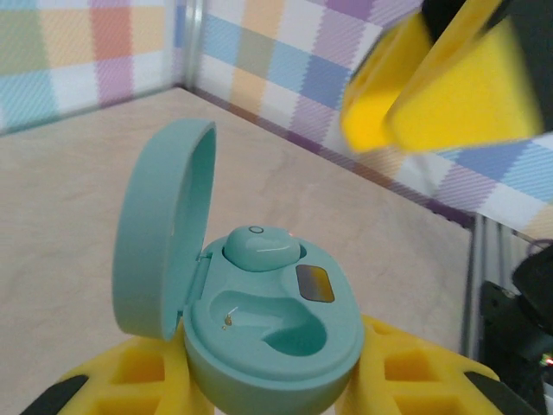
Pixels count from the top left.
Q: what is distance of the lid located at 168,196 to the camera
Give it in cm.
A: about 4.9 cm
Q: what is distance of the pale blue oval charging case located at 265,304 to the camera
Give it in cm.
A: about 7.8 cm
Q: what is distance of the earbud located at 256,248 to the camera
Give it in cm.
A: about 8.8 cm
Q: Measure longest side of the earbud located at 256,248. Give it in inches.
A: about 0.8 in
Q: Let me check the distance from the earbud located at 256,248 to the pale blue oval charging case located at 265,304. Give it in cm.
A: about 1.6 cm
